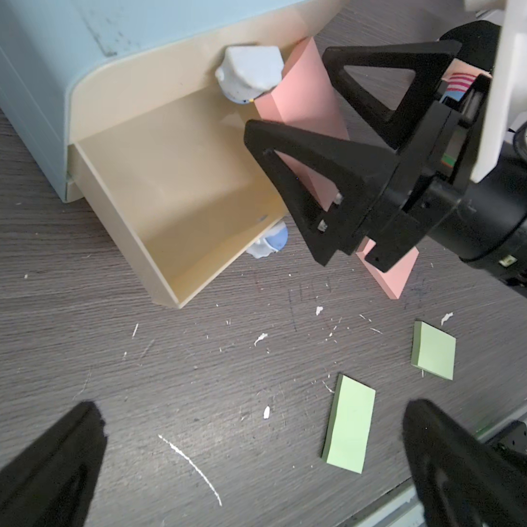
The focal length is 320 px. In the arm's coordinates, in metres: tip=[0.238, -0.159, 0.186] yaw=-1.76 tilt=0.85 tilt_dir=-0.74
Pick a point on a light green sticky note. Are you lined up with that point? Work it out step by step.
Light green sticky note: pixel (353, 403)
Spot straight below the gripper: (131, 357)
Offset right in the image ≈ 0.224 m
Offset up in the image ≈ -0.056 m
Image right, in the arm's axes = (cos(yaw), sin(yaw)) = (cos(-1.76), sin(-1.76)) = (-0.188, -0.982)
Image up, in the arm's axes = (-sin(yaw), cos(yaw)) = (0.982, -0.188)
Move = offset right · image right + offset up · image up = 0.224 · (-0.188, -0.982) + (-0.056) · (0.982, -0.188) = (-0.097, -0.209) m
New position = tip + move = (0.238, -0.159) + (-0.097, -0.209) = (0.141, -0.368) m
Length of the move = √((-0.097)² + (-0.209)²) = 0.230 m
Lined up (within 0.02 m)? 0.230 ≥ 0.02, so no
